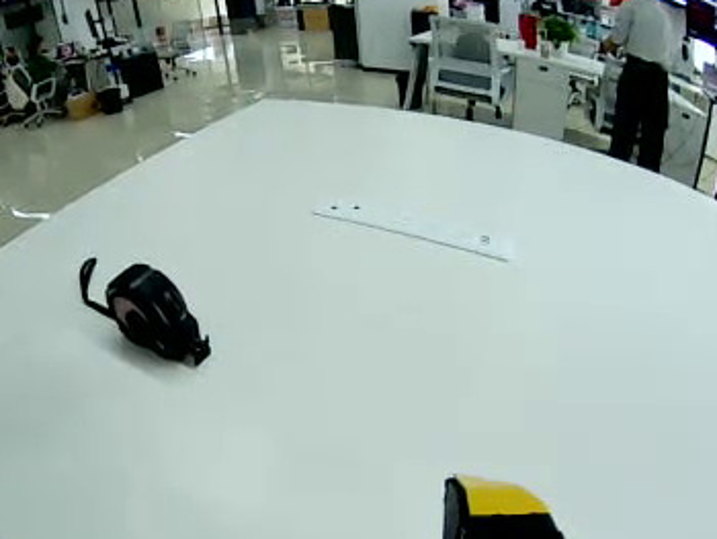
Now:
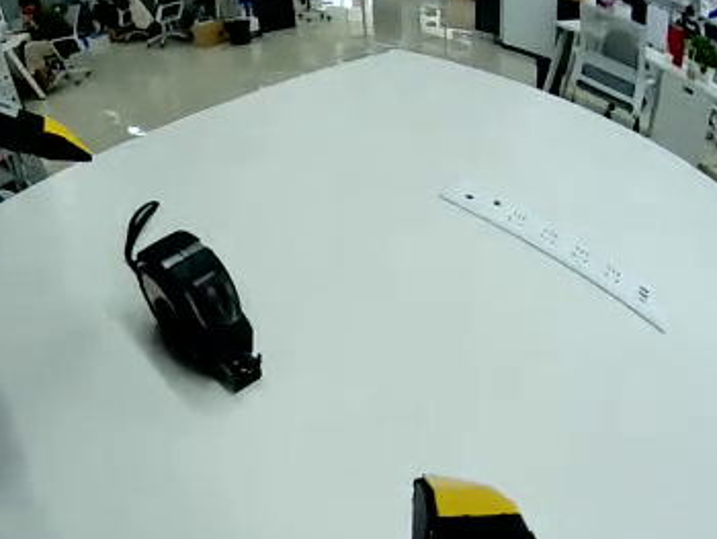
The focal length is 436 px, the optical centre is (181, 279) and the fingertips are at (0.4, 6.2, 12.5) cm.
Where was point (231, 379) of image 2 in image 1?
[190, 357]
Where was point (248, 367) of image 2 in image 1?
[201, 347]
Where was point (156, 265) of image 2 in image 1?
[125, 288]
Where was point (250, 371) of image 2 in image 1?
[203, 349]
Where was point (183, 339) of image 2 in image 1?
[150, 337]
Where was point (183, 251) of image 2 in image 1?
[142, 275]
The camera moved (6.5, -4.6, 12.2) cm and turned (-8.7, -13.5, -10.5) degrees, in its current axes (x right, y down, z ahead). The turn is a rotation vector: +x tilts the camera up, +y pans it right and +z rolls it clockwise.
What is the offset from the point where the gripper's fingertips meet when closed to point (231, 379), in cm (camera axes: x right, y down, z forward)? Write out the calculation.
Same point in image 1: (190, 357)
Lens distortion: small
Corrected for the turn = (190, 357) rotated by (8.7, 13.5, 10.5) degrees = (285, 301)
Disparity in y = 301 − 379 = -78 px
Pixels from centre = 301 − 279 = 22 px
Depth = (focal length × move down − pixels from centre × move ahead) ÷ disparity = (436 × (-4.6) − 22 × 12.2) ÷ (-78) = (-2005.6 − 268.4) ÷ (-78) = -2274 ÷ (-78) = 29.2 cm
Right of the camera = (x − centre x) × depth ÷ focal length = (231 − 181) × 29.2 ÷ 436 = 3.3 cm
Down from the camera = (y − centre y) × depth ÷ focal length = (379 − 279) × 29.2 ÷ 436 = 6.7 cm
Offset = (right, down, depth) − fingertips = (3.3, 6.7, 29.2) − (0.4, 6.2, 12.5) = (2.9, 0.5, 16.7) cm
Between the fingers? no
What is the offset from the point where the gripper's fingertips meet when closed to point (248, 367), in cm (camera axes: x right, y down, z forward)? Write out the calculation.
Same point in image 1: (201, 347)
Lens distortion: small
Corrected for the turn = (201, 347) rotated by (8.7, 13.5, 10.5) degrees = (299, 294)
Disparity in y = 294 − 367 = -73 px
Pixels from centre = 294 − 279 = 15 px
Depth = (focal length × move down − pixels from centre × move ahead) ÷ disparity = (436 × (-4.6) − 15 × 12.2) ÷ (-73) = (-2005.6 − 183) ÷ (-73) = -2188.6 ÷ (-73) = 30.0 cm
Right of the camera ≈ 4.7 cm
Down from the camera ≈ 6.2 cm
Offset = (right, down, depth) − fingertips = (4.7, 6.2, 30.0) − (0.4, 6.2, 12.5) = (4.3, 0.0, 17.5) cm
Between the fingers? no
